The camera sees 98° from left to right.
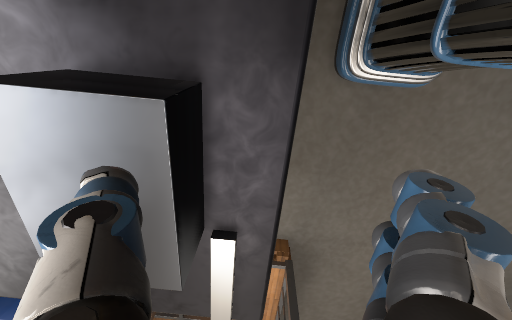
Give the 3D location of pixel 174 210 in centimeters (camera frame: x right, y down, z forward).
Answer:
(-11.7, 7.2, 32.1)

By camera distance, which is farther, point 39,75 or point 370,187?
point 370,187

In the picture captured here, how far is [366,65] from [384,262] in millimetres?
1030

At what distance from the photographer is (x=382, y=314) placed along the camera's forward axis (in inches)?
2.83

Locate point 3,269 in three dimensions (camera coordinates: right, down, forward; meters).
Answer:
(-0.731, 0.317, 0.647)

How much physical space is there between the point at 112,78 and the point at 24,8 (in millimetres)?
189

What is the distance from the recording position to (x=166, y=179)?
298 mm

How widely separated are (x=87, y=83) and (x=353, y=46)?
987 mm

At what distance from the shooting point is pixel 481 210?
4.900 ft

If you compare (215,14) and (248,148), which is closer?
(215,14)

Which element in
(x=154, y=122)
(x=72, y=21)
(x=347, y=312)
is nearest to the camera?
(x=154, y=122)

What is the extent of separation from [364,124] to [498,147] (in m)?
0.801

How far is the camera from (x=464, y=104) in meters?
1.204

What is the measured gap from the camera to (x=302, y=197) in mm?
1511

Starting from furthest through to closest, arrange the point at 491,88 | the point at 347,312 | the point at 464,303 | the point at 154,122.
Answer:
the point at 347,312 > the point at 491,88 > the point at 154,122 > the point at 464,303

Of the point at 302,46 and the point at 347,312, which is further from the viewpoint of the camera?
the point at 347,312

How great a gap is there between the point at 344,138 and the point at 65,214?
1.382 m

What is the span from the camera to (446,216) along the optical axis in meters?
0.066

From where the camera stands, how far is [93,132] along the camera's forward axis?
27.3 cm

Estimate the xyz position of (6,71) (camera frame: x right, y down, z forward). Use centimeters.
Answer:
(-44.9, -15.9, 40.2)

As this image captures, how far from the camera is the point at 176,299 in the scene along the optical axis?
67.3 cm

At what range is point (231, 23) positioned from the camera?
0.355 m

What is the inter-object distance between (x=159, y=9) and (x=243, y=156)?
11.08 inches
